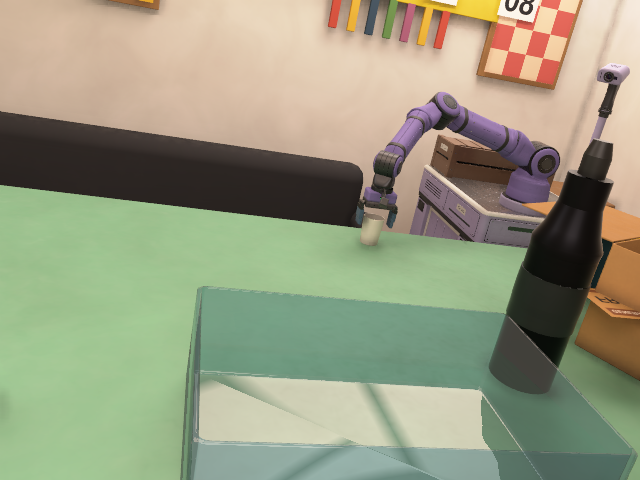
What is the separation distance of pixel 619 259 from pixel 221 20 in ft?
7.703

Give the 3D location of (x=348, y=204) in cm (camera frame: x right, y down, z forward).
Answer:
(15.1, -18.8, 313.0)

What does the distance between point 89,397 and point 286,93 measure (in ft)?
8.200

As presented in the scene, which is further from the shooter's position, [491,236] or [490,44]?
[490,44]

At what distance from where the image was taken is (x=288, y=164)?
3.006 m

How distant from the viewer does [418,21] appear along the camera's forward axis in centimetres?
320.5

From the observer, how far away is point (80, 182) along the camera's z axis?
284.5 cm

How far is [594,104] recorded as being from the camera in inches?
136.94

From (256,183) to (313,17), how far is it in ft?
3.062

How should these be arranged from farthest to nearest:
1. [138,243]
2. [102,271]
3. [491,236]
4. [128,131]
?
[128,131], [491,236], [138,243], [102,271]

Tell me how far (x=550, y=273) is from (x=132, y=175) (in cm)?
222.3

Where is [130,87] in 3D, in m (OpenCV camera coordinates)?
(-0.986, -0.794, 3.079)

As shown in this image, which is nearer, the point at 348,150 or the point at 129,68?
the point at 129,68

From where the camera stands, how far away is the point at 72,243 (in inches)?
59.26

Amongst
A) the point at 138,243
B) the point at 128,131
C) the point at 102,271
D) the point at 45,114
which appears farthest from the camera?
the point at 45,114

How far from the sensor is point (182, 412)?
98.2cm

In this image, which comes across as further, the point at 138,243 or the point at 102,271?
the point at 138,243

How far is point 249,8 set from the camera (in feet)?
9.956

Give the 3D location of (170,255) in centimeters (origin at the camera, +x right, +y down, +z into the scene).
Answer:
(-39.1, 4.1, 154.9)

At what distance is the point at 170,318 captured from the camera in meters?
1.254

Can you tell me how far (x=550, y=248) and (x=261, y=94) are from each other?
92.04 inches

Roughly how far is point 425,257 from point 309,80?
166.2 centimetres

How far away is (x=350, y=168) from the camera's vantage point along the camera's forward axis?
3093 mm
